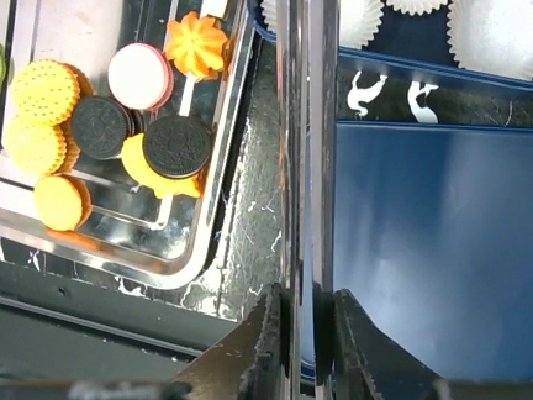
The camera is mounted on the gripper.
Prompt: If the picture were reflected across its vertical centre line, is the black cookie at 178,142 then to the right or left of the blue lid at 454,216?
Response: Right.

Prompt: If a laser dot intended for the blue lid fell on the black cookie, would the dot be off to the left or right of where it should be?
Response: Left.

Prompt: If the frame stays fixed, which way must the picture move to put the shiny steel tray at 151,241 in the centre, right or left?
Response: Right.

